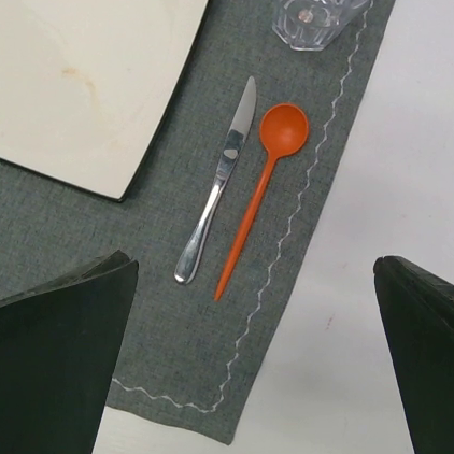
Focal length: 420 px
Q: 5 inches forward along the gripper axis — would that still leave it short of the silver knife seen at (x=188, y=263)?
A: no
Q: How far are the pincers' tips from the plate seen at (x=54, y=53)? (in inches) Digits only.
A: 12
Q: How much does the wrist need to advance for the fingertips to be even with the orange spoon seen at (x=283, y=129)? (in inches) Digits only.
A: 8
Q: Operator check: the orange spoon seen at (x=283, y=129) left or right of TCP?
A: right
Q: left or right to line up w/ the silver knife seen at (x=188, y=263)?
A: left
